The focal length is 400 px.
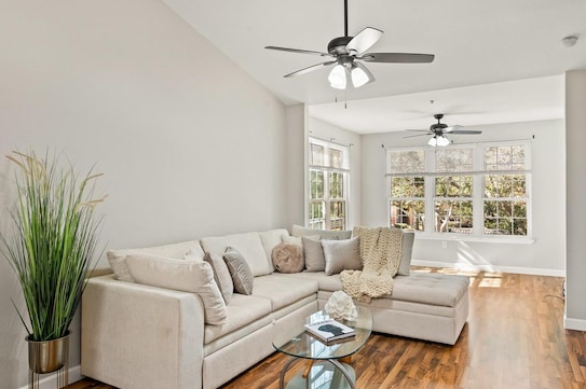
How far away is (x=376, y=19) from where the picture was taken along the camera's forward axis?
345 cm

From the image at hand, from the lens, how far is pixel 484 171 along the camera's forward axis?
6.90 m

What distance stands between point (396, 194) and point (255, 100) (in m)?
3.94

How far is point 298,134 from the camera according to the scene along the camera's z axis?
5549 mm

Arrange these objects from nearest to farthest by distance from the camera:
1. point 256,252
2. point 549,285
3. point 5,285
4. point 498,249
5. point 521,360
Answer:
point 5,285 < point 521,360 < point 256,252 < point 549,285 < point 498,249

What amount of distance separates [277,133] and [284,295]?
264cm

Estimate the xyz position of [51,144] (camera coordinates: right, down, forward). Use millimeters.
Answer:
(-1710, -352, 2880)

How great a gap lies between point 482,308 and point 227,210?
3.19m

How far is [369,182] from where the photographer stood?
7982 millimetres

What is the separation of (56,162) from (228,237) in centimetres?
173

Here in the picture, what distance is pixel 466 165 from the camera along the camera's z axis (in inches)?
280

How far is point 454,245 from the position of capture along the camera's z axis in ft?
23.3

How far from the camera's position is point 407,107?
5.73 metres

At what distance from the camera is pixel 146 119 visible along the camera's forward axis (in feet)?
11.8

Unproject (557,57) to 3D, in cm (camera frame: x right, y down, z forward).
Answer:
(253, -131, 369)

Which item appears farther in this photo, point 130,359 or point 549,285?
point 549,285

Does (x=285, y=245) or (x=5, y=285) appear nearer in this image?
(x=5, y=285)

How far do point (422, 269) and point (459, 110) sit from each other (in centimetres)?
282

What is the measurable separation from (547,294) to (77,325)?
5.41 meters

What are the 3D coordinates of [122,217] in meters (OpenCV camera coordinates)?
(-1.42, 0.19, 3.37)

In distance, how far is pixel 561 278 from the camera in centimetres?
610

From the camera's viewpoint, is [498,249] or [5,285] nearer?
[5,285]

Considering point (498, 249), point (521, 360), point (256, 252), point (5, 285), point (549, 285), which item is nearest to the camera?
point (5, 285)
